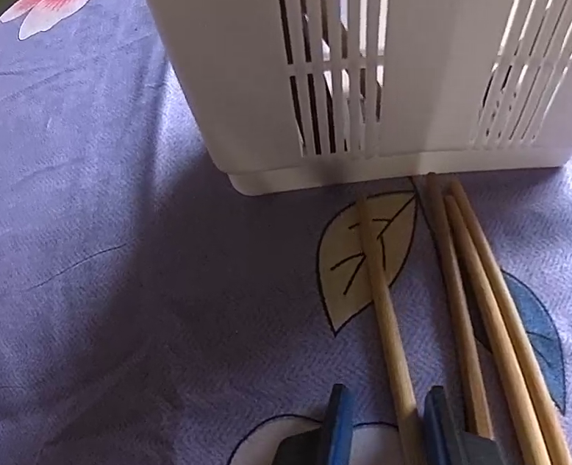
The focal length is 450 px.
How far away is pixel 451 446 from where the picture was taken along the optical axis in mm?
82

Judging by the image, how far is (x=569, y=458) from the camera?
3.85 inches

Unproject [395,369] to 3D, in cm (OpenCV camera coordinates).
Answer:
(3.1, 3.9, 12.2)

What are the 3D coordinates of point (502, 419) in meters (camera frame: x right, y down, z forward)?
(0.061, 0.053, 0.111)

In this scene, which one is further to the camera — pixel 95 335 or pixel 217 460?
pixel 95 335

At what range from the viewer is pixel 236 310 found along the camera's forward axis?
0.141 meters

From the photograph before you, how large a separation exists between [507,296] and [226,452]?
0.321 feet

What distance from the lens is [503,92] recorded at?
11.3 centimetres

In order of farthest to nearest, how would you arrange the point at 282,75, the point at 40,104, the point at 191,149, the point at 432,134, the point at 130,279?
the point at 40,104 > the point at 191,149 > the point at 130,279 > the point at 432,134 > the point at 282,75

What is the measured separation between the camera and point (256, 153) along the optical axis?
0.138 meters

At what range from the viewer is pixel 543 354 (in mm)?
118

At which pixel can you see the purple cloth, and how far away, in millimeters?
(59, 287), 158 millimeters

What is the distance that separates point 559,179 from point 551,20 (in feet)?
0.253

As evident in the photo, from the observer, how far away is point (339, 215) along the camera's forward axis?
0.151 m

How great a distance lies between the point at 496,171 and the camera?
0.496 ft

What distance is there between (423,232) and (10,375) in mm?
160

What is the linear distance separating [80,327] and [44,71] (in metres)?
0.172

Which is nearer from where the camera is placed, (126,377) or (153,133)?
(126,377)
